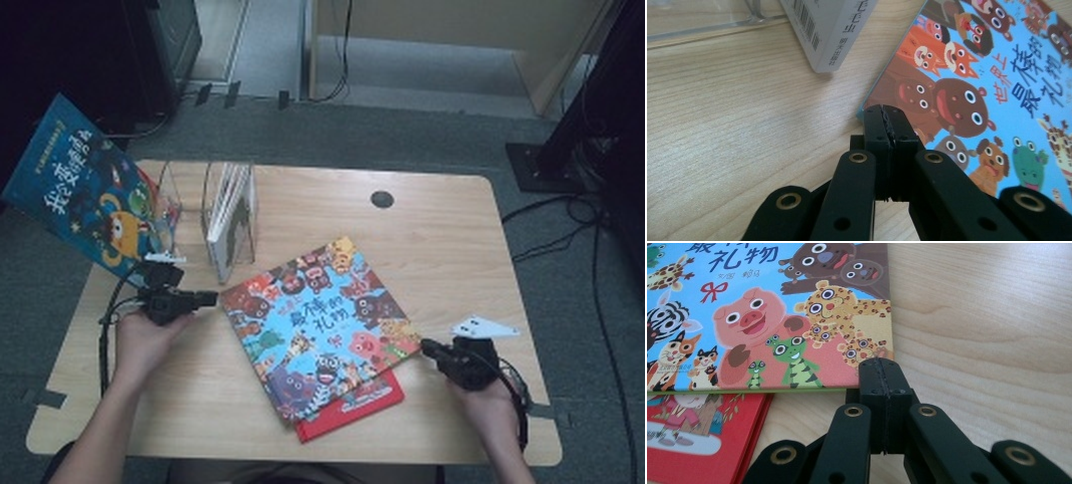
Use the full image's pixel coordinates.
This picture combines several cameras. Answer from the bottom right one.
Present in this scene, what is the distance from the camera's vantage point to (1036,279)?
5.94 inches

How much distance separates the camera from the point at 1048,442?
0.340 feet

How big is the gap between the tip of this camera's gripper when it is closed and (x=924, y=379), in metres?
0.033

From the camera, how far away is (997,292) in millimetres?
151

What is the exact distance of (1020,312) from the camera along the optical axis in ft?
0.459

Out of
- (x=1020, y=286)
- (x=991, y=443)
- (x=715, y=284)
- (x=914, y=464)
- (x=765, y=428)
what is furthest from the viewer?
(x=715, y=284)

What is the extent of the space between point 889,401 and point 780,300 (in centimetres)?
11.7

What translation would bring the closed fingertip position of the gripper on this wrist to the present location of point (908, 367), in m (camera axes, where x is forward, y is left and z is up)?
(0.021, -0.022, 0.004)

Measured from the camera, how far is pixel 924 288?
0.531 ft

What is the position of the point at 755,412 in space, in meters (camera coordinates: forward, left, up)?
(0.124, 0.059, -0.029)

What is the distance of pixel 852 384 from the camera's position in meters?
0.098

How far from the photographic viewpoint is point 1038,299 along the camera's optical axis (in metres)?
0.143

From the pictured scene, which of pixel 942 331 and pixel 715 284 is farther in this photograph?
pixel 715 284

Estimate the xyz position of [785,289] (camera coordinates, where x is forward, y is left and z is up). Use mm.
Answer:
(159, 53, 54)

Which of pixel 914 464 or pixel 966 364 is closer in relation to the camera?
pixel 914 464

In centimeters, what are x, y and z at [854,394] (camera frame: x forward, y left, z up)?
(8.6, 0.2, -1.2)

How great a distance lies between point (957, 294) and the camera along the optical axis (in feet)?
0.508

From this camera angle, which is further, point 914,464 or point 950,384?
point 950,384

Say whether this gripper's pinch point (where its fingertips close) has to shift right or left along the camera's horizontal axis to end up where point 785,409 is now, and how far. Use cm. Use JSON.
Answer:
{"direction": "left", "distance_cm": 5.4}

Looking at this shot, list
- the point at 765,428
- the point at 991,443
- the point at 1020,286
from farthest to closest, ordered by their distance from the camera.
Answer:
1. the point at 1020,286
2. the point at 765,428
3. the point at 991,443

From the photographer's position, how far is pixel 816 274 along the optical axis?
0.535ft

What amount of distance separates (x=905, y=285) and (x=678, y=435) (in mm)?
176

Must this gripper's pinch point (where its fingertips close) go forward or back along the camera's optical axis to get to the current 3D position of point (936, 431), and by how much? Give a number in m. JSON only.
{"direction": "back", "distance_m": 0.052}

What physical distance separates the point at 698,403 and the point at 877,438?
0.391ft

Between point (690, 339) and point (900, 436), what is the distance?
0.148 m

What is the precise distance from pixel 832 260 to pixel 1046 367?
0.516ft

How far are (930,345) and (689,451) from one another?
5.97 inches
